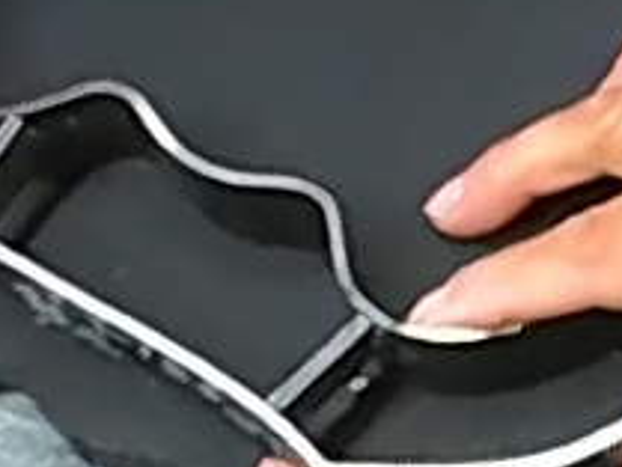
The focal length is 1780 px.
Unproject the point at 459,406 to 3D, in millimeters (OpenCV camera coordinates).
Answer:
(33, 38, 396)

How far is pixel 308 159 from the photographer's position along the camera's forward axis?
1.437ft

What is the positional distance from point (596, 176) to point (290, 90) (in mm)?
88

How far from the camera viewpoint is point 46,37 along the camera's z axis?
0.463 metres

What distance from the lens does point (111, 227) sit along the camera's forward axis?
17.33 inches

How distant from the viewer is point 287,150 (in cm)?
44.1

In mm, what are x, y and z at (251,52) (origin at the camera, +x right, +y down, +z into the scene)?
(-15, -46, 455)

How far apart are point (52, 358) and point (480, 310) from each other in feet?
0.360

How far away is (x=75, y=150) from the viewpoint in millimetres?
445

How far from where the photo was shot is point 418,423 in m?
0.397

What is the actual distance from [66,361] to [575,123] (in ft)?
0.427

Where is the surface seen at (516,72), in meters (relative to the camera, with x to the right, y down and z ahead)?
(0.051, -0.040, 0.439)

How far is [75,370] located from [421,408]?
82 mm

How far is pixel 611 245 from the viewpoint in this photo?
0.358 meters

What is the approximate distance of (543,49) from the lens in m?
0.442

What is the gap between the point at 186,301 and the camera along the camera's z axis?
0.432m
